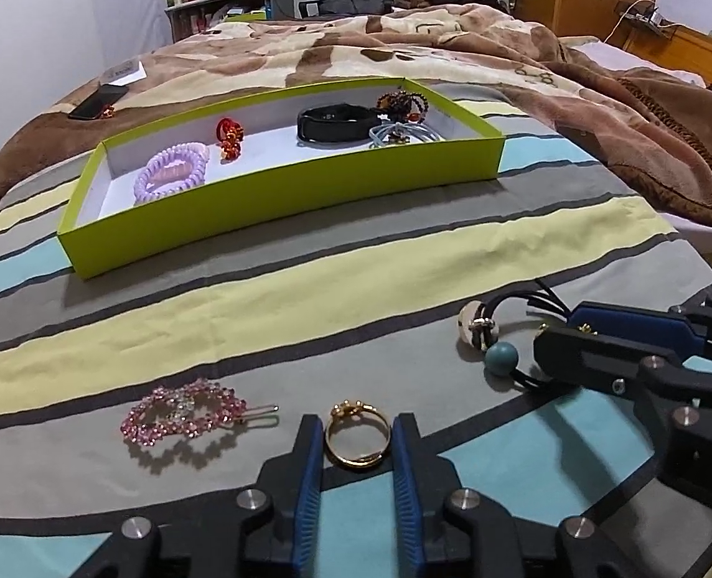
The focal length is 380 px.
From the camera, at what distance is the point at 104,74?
27.42 inches

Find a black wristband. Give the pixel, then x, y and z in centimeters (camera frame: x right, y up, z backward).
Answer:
(337, 122), at (-1.4, 12.3, -26.5)

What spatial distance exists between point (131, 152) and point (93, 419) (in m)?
0.238

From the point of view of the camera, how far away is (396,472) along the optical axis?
0.323ft

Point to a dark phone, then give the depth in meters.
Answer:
(97, 102), 0.624 meters

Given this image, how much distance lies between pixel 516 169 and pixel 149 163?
0.900 ft

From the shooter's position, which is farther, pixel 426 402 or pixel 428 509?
pixel 426 402

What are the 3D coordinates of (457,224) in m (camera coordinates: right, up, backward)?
(0.056, 0.036, -0.205)

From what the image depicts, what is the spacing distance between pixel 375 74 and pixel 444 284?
662 mm

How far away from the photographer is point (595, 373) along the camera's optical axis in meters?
0.102

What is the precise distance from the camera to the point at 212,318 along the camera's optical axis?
0.158m

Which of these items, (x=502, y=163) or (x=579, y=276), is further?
(x=502, y=163)

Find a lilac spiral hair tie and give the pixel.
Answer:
(170,174)

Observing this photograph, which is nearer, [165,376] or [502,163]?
[165,376]

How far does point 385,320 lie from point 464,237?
0.233 ft

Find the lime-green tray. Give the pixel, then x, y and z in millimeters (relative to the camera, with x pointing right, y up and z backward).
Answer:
(287, 199), at (-37, 49, -202)

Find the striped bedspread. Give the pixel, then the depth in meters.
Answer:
[299, 298], 0.165 meters

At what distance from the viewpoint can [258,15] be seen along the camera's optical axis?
1818 mm

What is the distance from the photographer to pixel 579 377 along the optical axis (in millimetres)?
110

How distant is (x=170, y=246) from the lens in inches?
7.53

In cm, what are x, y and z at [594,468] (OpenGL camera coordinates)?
(8.8, -6.3, -10.8)

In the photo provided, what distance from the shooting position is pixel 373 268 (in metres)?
0.178

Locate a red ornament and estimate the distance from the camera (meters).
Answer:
[229,135], 0.266 meters
